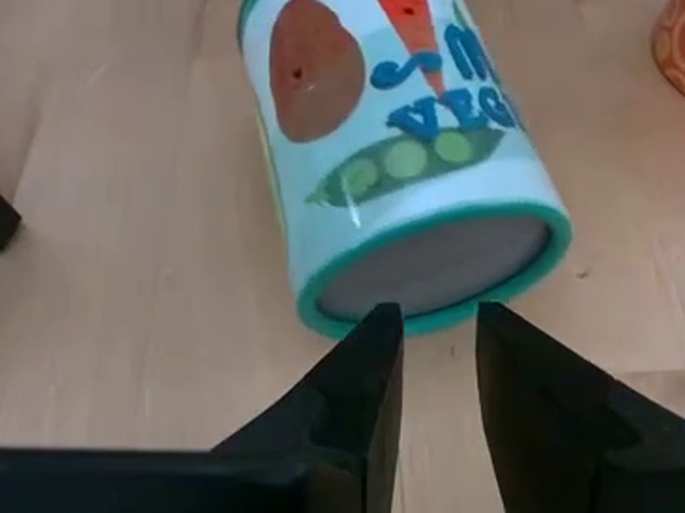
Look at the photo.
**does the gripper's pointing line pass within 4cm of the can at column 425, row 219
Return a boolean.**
true

